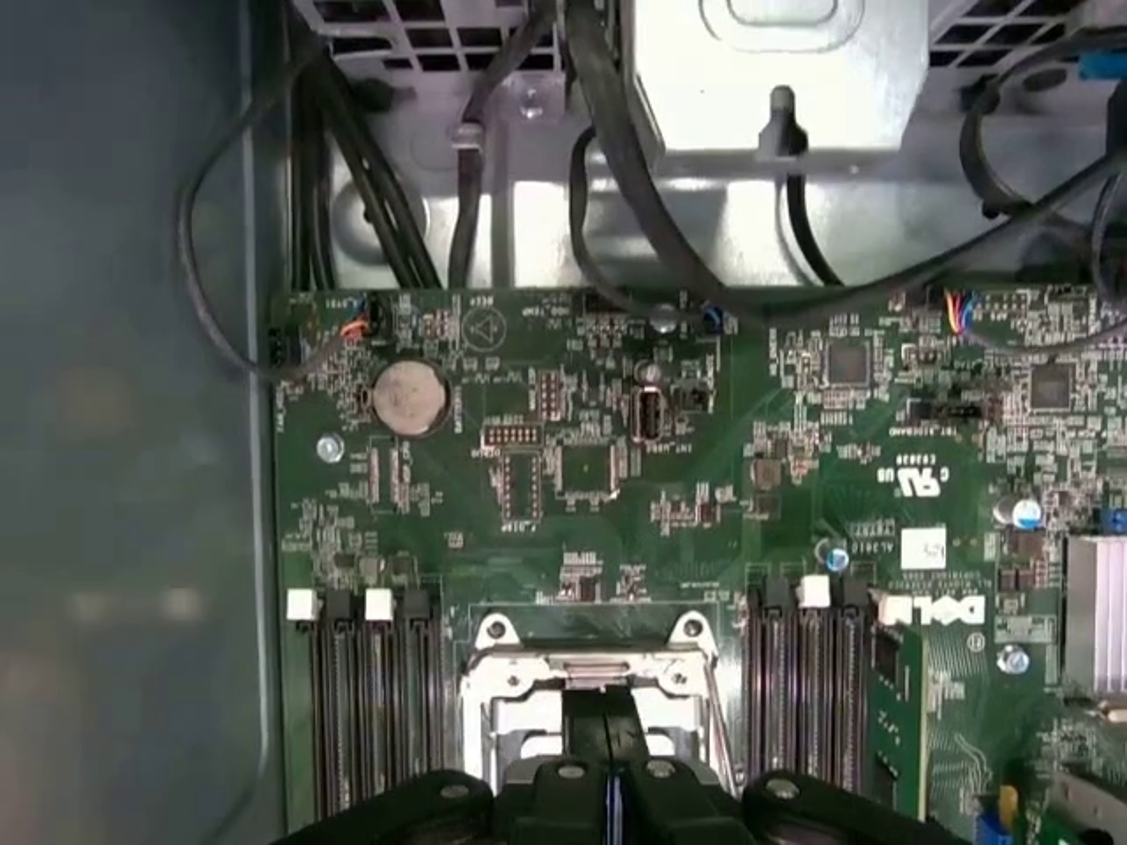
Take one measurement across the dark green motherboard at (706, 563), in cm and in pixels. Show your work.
Actual size ≈ 22.5 cm
Opposite edges: (278, 555), (1063, 570)
Size in pixels = √((1063 − 278)² + (570 − 555)²) = 785 px
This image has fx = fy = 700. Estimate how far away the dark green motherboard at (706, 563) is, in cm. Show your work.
Depth = focal length × actual size ÷ size in pixels = 700 × 22.5 ÷ 785 = 20.1 cm
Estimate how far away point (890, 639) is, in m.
0.181
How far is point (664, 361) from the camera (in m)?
0.196
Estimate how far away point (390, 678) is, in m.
0.198
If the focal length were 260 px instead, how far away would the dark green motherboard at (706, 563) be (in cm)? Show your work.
Depth = focal length × actual size ÷ size in pixels = 260 × 22.5 ÷ 785 = 7.5 cm
